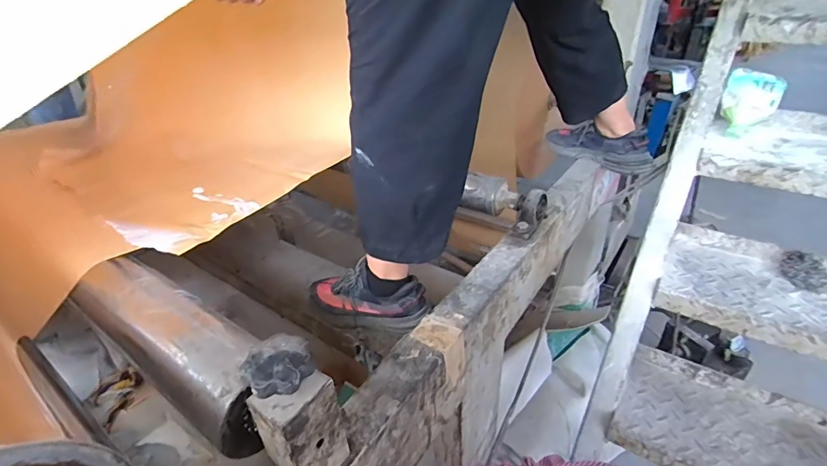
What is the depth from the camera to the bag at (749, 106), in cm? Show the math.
Edges: (756, 71), (734, 137)
Physical size parallel to the image plane ≈ 13.7 cm
Apparent size = sqrt((756 - 734)^2 + (137 - 71)^2) = 70 px
Focal length ≈ 420 px
Distance = focal length * physical size / apparent size = 420 * 13.7 / 70 = 82.2 cm
